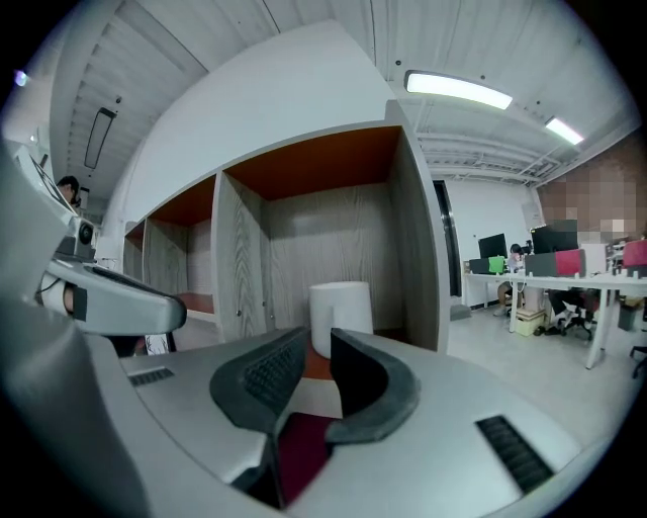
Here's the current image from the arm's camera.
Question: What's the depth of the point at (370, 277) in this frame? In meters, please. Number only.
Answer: 0.254

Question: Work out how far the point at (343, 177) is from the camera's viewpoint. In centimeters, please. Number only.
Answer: 24.0

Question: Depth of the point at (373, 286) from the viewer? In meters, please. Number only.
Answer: 0.252

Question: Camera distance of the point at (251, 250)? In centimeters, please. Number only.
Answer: 24.5

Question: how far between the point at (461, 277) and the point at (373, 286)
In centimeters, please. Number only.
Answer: 323.9

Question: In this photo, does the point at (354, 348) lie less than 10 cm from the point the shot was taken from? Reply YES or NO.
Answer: YES

